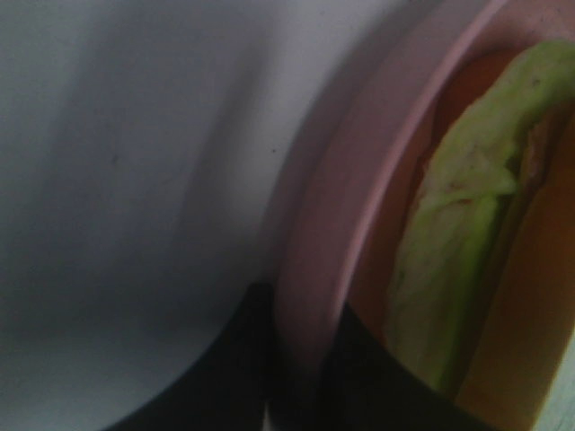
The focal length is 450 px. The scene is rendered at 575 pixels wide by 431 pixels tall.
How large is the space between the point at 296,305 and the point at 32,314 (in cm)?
5.5

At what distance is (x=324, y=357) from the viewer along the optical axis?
8.4 centimetres

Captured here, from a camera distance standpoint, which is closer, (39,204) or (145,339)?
(39,204)

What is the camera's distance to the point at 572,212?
0.346ft

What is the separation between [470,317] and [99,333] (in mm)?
92

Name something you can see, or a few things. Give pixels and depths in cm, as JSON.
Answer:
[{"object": "sandwich", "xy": [458, 270], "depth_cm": 11.8}, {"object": "pink plate", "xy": [314, 242], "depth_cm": 8.5}]

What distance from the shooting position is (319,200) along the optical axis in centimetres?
8.9

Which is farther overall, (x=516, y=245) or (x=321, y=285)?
(x=516, y=245)

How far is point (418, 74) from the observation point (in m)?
0.085

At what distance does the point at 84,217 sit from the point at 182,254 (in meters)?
0.025

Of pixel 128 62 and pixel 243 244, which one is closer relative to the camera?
pixel 128 62

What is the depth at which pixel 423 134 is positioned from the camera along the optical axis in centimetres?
11.7

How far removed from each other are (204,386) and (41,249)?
46 millimetres

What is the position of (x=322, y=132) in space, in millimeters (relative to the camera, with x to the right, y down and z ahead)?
(10, -19, 128)

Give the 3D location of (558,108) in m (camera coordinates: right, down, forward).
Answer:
(0.069, -0.023, 0.115)

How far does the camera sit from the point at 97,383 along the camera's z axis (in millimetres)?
106

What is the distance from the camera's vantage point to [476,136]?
0.116 meters

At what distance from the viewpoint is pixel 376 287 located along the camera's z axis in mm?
120
